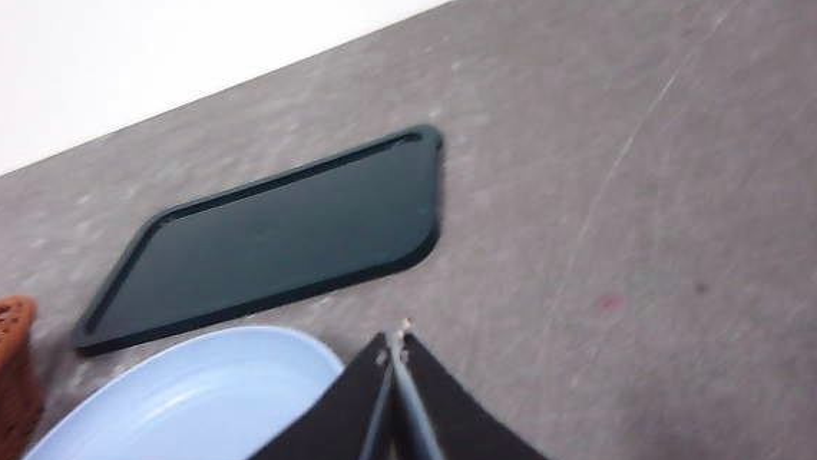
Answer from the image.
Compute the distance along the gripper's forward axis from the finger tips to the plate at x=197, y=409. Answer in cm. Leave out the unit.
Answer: 18.2
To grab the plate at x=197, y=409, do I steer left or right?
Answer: left
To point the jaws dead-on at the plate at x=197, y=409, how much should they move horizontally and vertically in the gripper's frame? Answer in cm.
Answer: left by 10.5 and down by 14.4
